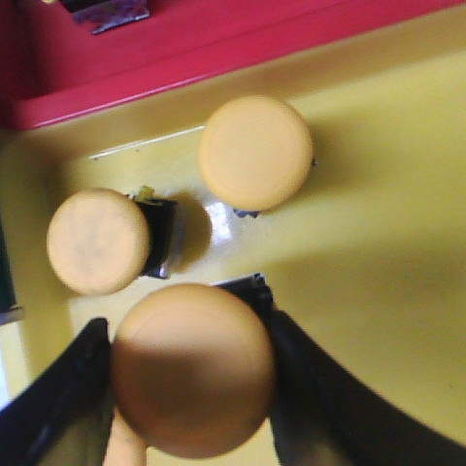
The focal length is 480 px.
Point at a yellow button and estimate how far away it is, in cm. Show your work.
Location: (256, 155)
Edges: (246, 210), (265, 96)
Span in the image = √((265 - 246)² + (210 - 96)²) = 116 px
Actual span ≈ 4.0 cm
Depth = focal length × actual span / span in the image = 480 × 4.0 / 116 = 16.6 cm
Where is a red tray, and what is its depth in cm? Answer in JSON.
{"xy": [45, 72], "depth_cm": 26.2}
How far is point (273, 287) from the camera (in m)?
0.235
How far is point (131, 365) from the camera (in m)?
0.100
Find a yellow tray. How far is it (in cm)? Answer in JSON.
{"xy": [379, 257], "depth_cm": 22.5}
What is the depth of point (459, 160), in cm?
21.9
